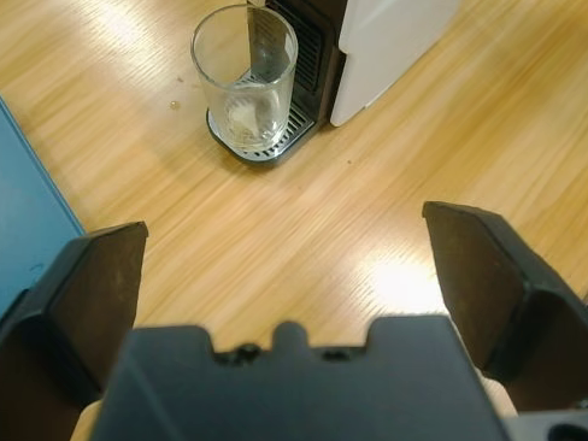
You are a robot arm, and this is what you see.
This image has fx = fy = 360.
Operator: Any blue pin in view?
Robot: nope
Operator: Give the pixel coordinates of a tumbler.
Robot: (246,69)
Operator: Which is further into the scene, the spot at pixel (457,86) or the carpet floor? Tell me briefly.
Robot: I don't see any carpet floor in this image.
